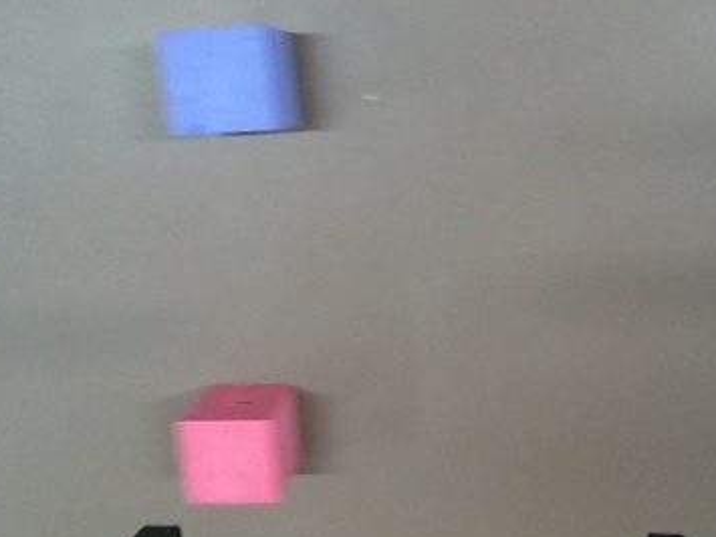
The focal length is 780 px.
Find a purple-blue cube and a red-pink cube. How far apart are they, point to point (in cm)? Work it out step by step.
Purple-blue cube: at (226, 75), depth ≈ 44.3 cm
Red-pink cube: at (241, 433), depth ≈ 49.8 cm
Gap in the image plane ≈ 21.4 cm
Depth gap = 49.8 - 44.3 = 5.5 cm
Total distance = sqrt(gap in the image plane^2 + depth gap^2) = sqrt(21.4^2 + 5.5^2) = 22.1 cm
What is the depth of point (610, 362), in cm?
54.4
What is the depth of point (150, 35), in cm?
49.4
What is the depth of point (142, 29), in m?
0.493
